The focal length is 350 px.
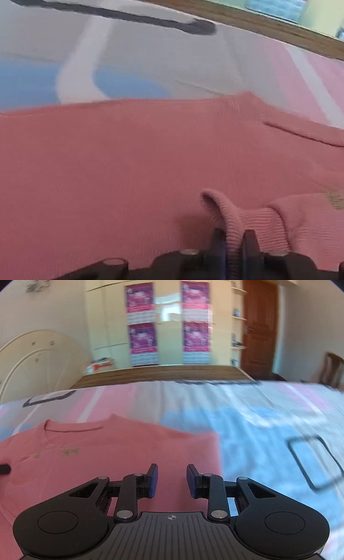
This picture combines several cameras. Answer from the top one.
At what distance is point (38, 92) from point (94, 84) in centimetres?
4.3

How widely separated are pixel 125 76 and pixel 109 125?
0.215 feet

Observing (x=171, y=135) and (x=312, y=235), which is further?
(x=171, y=135)

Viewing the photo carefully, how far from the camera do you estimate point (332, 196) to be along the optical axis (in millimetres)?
207

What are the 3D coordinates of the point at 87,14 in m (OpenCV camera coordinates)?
(-0.093, -0.132, 0.354)

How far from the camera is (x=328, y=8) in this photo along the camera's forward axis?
7.278ft

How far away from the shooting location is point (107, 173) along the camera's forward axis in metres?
0.19

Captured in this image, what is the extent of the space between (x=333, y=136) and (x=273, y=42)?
18.0 centimetres

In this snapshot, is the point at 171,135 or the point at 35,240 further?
the point at 171,135

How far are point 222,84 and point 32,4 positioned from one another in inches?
9.14

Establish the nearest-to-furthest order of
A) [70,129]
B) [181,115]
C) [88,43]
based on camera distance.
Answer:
1. [70,129]
2. [181,115]
3. [88,43]

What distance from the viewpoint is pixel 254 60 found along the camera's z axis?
351 mm

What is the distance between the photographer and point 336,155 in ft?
0.83

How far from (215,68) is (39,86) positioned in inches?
6.17

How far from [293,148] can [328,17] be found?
95.83 inches

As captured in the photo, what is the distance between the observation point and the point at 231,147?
232mm

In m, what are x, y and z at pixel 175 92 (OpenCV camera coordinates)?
(0.002, -0.036, 0.271)

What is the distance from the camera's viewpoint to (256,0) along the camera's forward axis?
2.20 meters

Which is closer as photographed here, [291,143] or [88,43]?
[291,143]

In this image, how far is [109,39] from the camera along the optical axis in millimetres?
318

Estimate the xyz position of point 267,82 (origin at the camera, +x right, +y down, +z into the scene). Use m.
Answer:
(0.089, -0.055, 0.321)

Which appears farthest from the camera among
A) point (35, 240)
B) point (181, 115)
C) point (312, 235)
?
point (181, 115)

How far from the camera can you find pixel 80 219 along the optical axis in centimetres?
16.5
